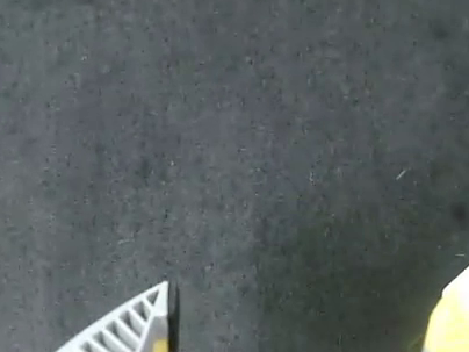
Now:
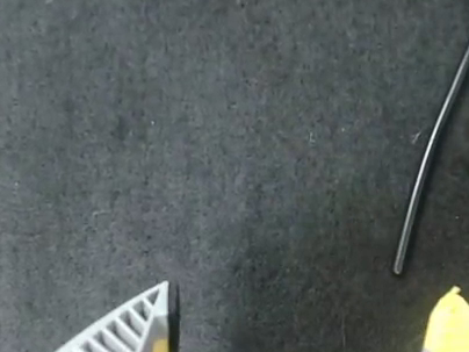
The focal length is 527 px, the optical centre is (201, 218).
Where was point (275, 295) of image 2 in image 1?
[280, 315]
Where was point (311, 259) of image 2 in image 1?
[311, 283]
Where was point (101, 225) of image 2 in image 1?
[126, 253]
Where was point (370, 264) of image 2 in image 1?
[364, 288]
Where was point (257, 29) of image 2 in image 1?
[263, 83]
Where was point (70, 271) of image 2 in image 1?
[98, 293]
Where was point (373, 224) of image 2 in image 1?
[365, 253]
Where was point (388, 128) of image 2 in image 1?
[378, 169]
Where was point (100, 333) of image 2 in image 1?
on the gripper
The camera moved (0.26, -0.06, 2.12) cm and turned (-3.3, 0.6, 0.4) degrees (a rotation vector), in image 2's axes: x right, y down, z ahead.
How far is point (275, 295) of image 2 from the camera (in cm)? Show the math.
In image 1: (280, 315)
Lens distortion: small
Without the rotation = (280, 315) rotated by (3.3, -0.6, -0.4) degrees = (274, 283)
Disparity in y = 283 − 295 = -12 px
Pixels from centre = 283 − 218 = 65 px
Depth = (focal length × move down − pixels from centre × move ahead) / disparity = (527 × (-0.06) − 65 × 2.12) / (-12) = (-31.62 − 137.8) / (-12) = -169.42 / (-12) = 14.1 cm
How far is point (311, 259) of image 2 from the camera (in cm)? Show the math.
In image 1: (311, 283)
Lens distortion: small
Without the rotation = (311, 283) rotated by (3.3, -0.6, -0.4) degrees = (305, 252)
Disparity in y = 252 − 259 = -7 px, too small to triangulate
Depth by eye ≈ 14.8 cm
